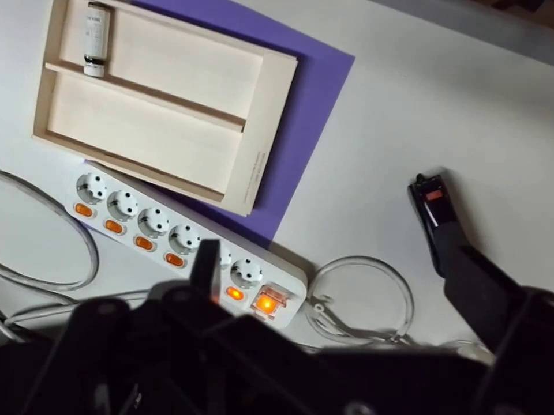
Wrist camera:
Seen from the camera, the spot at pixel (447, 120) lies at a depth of 476mm.
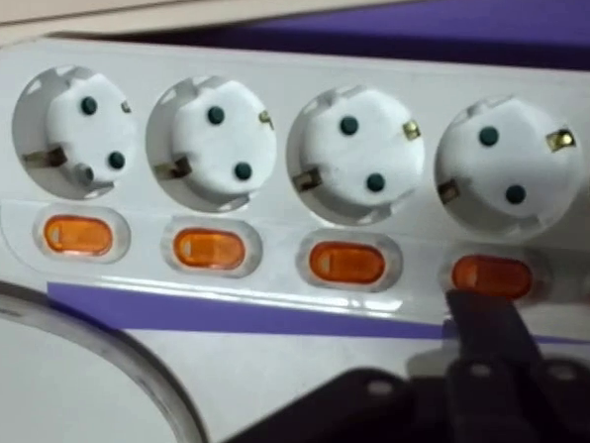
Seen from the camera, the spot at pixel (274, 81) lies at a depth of 206mm.
